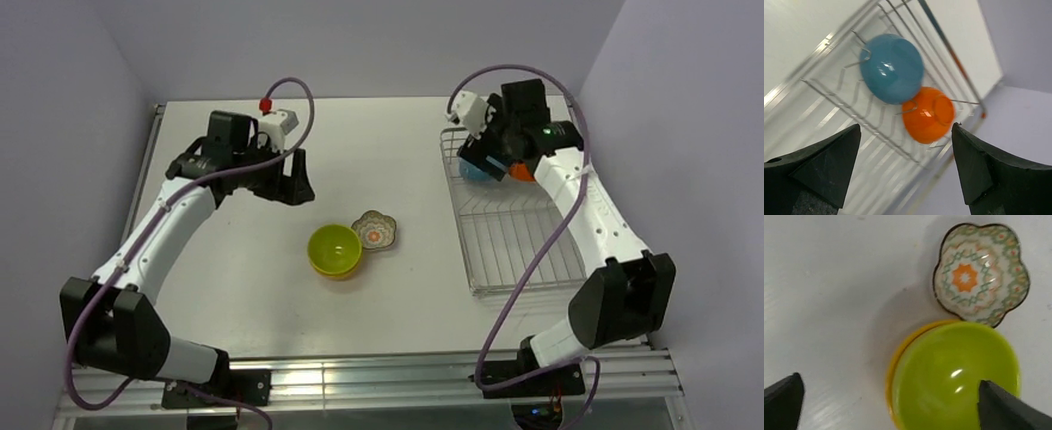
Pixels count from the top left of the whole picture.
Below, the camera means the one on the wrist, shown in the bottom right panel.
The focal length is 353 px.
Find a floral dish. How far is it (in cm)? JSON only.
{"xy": [981, 273], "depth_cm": 35.1}
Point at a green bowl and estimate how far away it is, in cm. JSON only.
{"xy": [954, 389], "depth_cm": 32.9}
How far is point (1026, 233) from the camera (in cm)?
37.1
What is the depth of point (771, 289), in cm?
29.8
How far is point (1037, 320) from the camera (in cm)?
38.6
